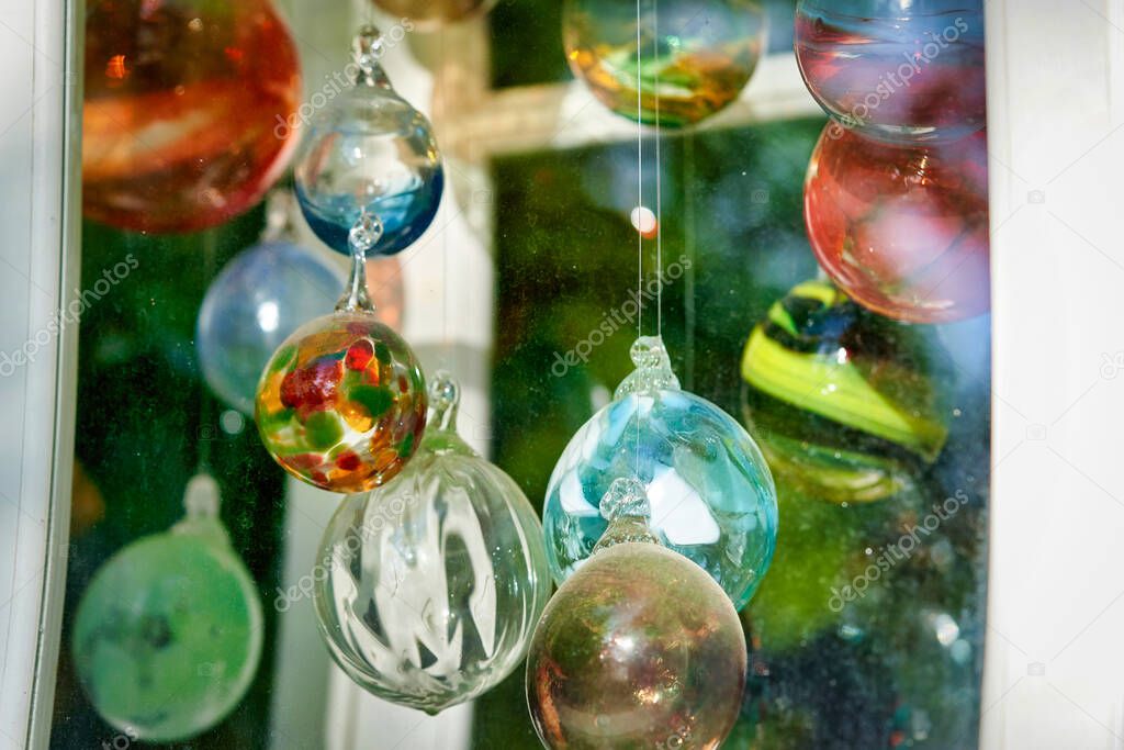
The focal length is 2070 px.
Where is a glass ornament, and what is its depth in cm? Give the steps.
Location: (431, 573)
Edge pixels: (408, 705), (456, 384)
Size in pixels = sqrt((456 - 408)**2 + (705 - 384)**2) = 325 px
Physical size ~ 11.2 cm
Distance = focal length * physical size / size in pixels = 2070 * 11.2 / 325 = 71.3 cm
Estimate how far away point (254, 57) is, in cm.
82.3
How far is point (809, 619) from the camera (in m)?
0.79
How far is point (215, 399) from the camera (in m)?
0.83
